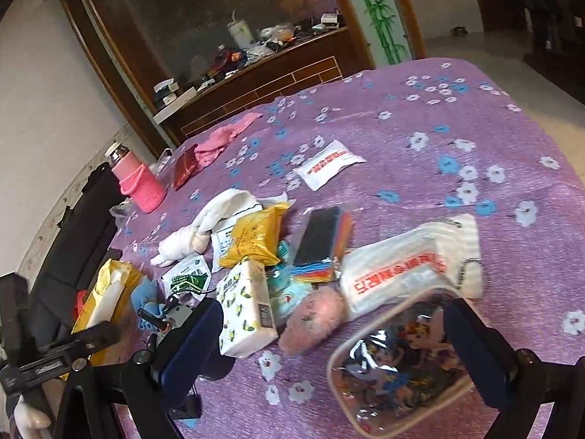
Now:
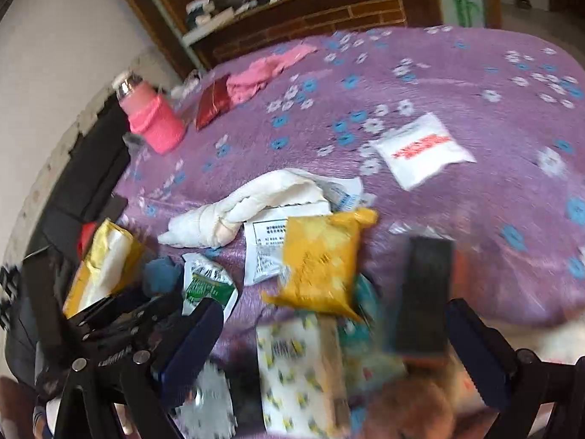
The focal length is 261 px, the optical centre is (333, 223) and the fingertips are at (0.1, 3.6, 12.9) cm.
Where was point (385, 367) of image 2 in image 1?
[299, 290]
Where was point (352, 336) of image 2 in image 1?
[278, 279]
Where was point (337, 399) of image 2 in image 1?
[261, 304]
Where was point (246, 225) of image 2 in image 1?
[212, 236]
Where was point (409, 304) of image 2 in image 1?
[304, 242]
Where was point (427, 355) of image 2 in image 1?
[317, 266]
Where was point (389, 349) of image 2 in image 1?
[294, 269]
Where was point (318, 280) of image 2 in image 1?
[249, 239]
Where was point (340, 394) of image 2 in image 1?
[265, 303]
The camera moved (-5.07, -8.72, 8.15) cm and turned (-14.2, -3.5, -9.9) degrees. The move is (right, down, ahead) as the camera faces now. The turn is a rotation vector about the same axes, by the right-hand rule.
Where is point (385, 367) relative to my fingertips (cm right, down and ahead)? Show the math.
In image 1: (299, 290)
Lens distortion: too large to triangulate
Depth ≈ 13.5 cm
Right of the camera ≈ 3.0 cm
Down from the camera ≈ 8.5 cm
From the fingertips = (right, down, depth) − fingertips = (3.0, 8.5, 13.5) − (0.1, 3.6, 12.9) = (2.9, 4.9, 0.6) cm
Would the fingertips close on that exact spot? no
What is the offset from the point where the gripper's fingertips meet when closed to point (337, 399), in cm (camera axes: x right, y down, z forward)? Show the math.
In image 1: (261, 304)
Lens distortion: too large to triangulate
Depth ≈ 11.5 cm
Right of the camera ≈ 0.2 cm
Down from the camera ≈ 9.3 cm
From the fingertips = (right, down, depth) − fingertips = (0.2, 9.3, 11.5) − (0.1, 3.6, 12.9) = (0.1, 5.7, -1.4) cm
Would the fingertips close on that exact spot? no
